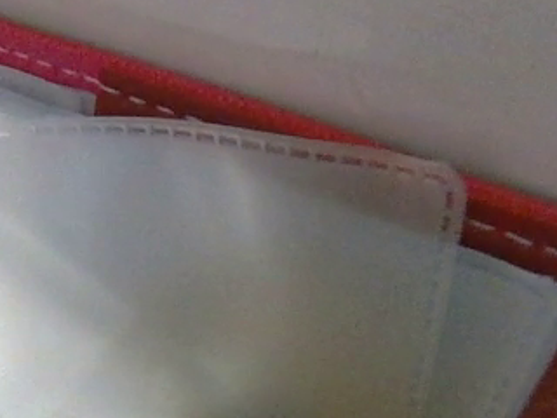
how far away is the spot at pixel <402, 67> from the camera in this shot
~0.059 m
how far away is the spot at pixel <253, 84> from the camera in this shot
~0.065 m
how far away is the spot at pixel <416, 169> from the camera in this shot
~0.060 m
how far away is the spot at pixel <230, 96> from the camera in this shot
~0.065 m
